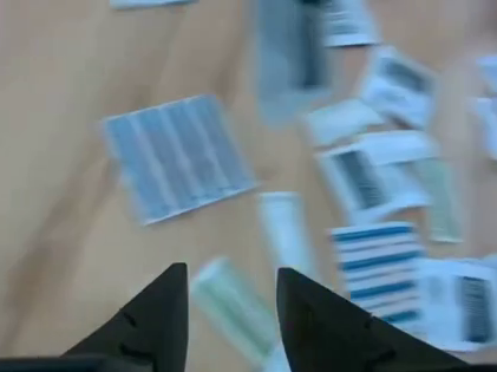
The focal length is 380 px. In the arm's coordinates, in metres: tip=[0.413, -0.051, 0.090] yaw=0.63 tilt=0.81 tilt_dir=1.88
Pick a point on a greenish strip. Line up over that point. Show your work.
Greenish strip: at (228, 308)
Where the gripper would land: (174, 319)
Error right in the image: about 0.026 m
Error up in the image: about 0.006 m
Image right, in the arm's axes = (cos(yaw), sin(yaw)) = (cos(0.63), sin(0.63)) = (0.808, 0.589)
Image up, in the arm's axes = (-sin(yaw), cos(yaw)) = (-0.589, 0.808)
Move = error right * image right + error up * image up = 0.026 * (0.808, 0.589) + 0.006 * (-0.589, 0.808) = (0.017, 0.020) m
New position = tip + move = (0.413, -0.051) + (0.017, 0.020) = (0.430, -0.031) m
Length of the move = sqrt(0.017^2 + 0.020^2) = 0.026 m
Lined up already (within 0.02 m)? 0.026 >= 0.02, so no
